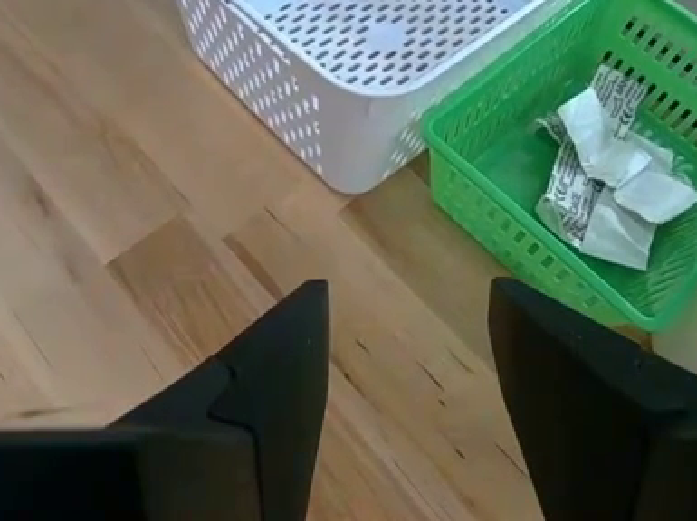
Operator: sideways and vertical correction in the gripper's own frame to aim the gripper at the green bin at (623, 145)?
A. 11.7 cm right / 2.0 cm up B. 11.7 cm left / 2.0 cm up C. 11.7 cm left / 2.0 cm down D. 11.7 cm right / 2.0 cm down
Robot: D.
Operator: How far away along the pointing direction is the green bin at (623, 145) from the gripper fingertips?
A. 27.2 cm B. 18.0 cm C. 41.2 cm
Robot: B.
